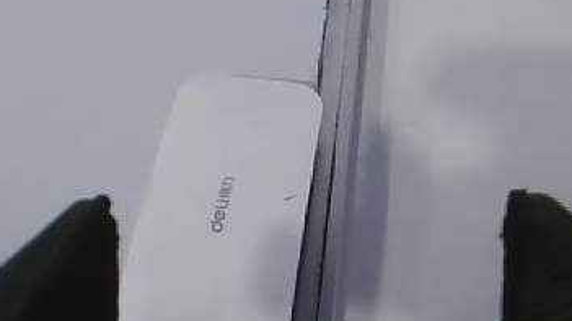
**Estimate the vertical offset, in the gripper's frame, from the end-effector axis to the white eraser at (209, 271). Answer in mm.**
103 down

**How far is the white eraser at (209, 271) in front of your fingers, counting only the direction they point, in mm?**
126

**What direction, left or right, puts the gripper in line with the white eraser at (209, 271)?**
left

